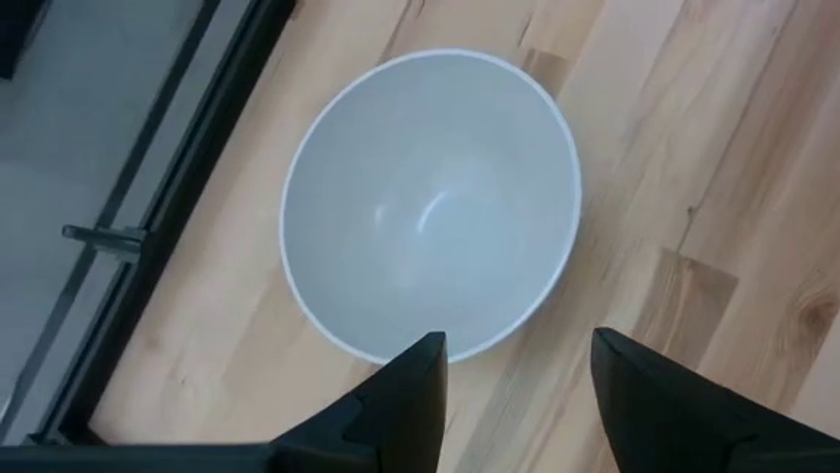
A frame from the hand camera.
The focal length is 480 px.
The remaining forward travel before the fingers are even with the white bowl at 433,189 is 18.5 centimeters.
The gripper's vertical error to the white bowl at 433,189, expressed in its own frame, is 0.3 centimeters up.
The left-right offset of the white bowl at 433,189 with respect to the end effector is 3.4 centimeters left.
